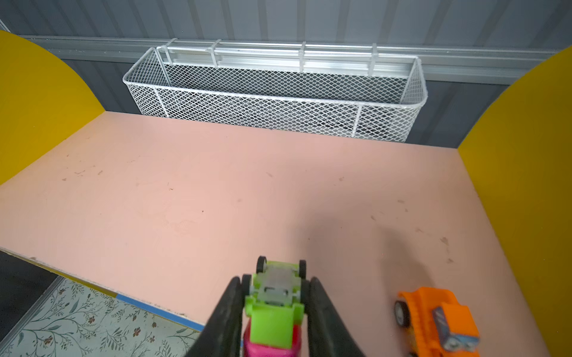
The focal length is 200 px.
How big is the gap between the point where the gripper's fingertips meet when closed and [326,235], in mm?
80

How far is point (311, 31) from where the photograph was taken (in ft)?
0.95

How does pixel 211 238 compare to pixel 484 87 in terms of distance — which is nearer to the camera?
pixel 211 238

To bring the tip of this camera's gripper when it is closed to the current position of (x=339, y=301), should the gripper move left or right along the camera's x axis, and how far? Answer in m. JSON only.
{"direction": "right", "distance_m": 0.043}

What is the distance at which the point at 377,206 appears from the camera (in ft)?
0.58

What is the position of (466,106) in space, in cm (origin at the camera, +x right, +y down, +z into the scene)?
(28.9, -9.5, 30.3)

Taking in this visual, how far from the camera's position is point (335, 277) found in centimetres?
14.2

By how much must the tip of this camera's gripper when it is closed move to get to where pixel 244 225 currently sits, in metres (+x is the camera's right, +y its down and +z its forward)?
(-0.026, -0.008, 0.079)

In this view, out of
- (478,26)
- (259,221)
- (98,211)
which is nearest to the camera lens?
(259,221)

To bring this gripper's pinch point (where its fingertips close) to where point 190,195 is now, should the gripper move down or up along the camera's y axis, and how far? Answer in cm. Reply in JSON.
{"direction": "up", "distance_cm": 3.0}

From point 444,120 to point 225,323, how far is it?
0.41 metres

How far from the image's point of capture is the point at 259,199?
0.623 feet

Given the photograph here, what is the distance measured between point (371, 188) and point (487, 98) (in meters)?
0.27

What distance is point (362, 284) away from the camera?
0.14 metres

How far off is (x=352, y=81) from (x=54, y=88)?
40.5cm

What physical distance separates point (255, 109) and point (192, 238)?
15.6 cm

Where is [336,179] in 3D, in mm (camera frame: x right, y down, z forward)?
(60, 5, 198)

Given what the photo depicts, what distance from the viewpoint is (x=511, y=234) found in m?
0.14

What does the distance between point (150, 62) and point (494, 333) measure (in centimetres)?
47.5

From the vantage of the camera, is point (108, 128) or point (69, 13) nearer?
point (108, 128)

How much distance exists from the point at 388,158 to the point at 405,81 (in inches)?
5.20

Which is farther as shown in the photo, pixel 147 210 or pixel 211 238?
pixel 147 210

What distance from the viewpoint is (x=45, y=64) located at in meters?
0.25

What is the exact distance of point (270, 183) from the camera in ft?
0.66

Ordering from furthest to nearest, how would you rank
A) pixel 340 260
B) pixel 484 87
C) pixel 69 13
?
pixel 69 13, pixel 484 87, pixel 340 260

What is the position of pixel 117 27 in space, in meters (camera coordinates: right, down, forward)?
(-0.290, -0.251, 0.366)

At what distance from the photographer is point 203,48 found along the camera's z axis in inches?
12.55
